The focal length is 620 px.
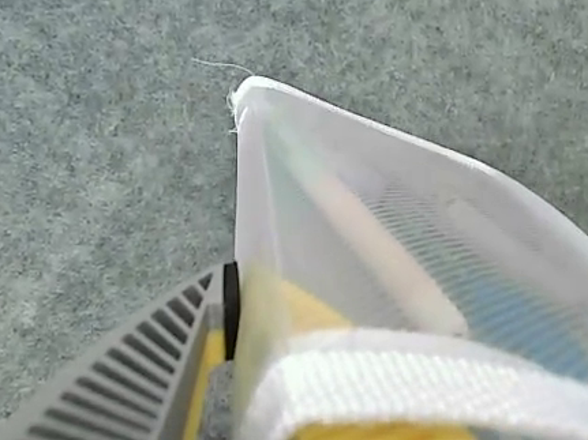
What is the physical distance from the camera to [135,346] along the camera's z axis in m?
0.10

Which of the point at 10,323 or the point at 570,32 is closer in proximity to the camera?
the point at 10,323

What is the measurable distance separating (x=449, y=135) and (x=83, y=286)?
0.18m

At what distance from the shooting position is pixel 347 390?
0.09m

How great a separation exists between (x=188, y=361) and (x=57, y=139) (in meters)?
0.18

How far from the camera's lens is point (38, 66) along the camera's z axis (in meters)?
0.25

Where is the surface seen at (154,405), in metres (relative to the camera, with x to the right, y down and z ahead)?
(-0.020, 0.027, 0.091)

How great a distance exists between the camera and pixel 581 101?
309 mm

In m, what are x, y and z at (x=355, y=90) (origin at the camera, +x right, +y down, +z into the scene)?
(0.028, -0.059, 0.283)

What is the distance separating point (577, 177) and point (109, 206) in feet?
0.73

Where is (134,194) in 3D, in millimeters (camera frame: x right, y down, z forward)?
(-69, -11, 264)

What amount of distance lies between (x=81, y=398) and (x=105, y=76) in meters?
0.20

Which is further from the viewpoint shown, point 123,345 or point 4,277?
point 4,277

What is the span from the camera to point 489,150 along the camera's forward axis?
29.9 centimetres

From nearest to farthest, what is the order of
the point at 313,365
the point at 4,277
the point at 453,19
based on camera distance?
the point at 313,365 → the point at 4,277 → the point at 453,19

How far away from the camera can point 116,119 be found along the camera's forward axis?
260mm

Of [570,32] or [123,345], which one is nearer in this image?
[123,345]

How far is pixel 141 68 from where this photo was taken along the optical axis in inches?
10.26

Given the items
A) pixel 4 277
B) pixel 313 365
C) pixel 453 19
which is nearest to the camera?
pixel 313 365

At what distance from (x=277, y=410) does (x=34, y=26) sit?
0.716 ft

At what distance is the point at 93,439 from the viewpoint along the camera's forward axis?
0.08 m

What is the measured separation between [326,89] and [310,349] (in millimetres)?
198

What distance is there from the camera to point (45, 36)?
9.88 inches
